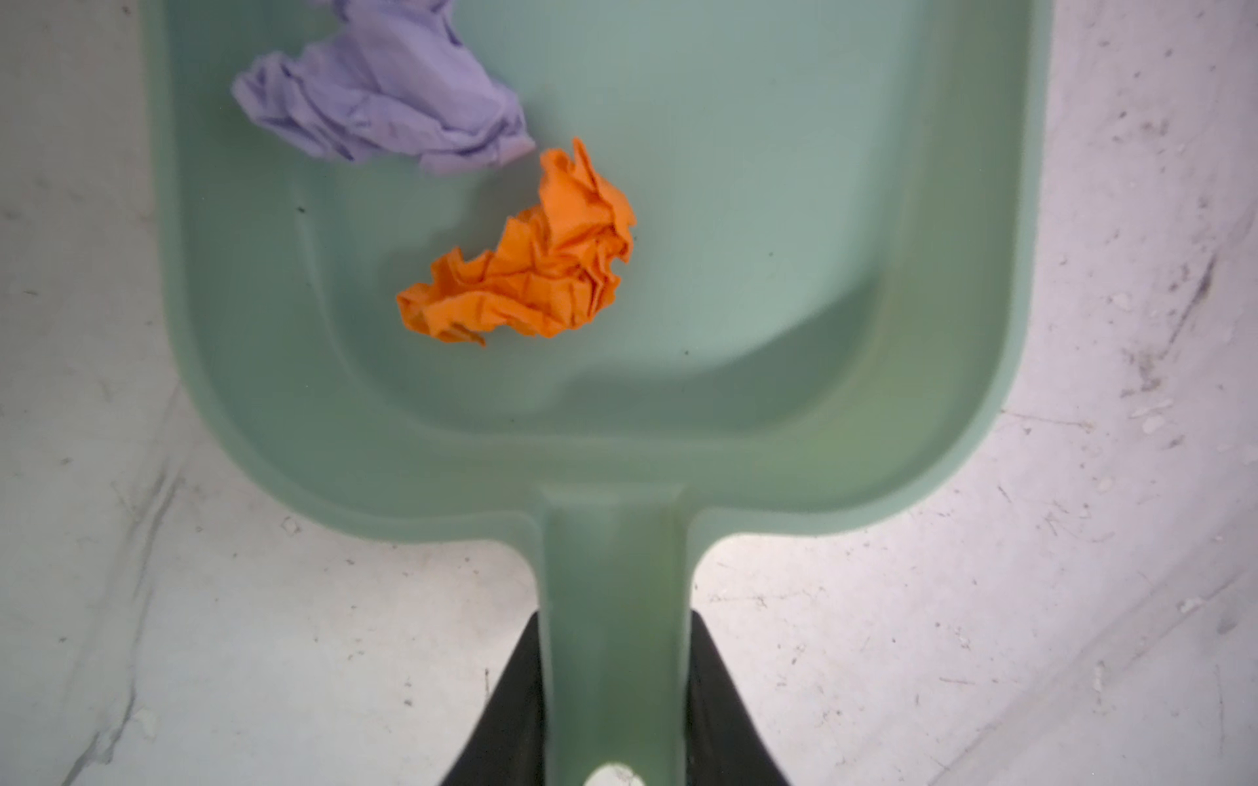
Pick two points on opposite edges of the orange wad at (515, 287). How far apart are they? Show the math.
Real span ≈ 4.0 cm
Opposite edges: (460, 342), (617, 189)
Apparent span = √((617 - 460)² + (342 - 189)²) = 219 px
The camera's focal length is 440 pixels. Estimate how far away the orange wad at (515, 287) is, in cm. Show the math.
Distance = focal length × real span / apparent span = 440 × 4.0 / 219 = 8.0 cm
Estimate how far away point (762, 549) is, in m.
0.120
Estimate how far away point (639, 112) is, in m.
0.090
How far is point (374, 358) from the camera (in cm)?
9.6
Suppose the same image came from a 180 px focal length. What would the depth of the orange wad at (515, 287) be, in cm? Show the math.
Distance = focal length × real span / apparent span = 180 × 4.0 / 219 = 3.3 cm
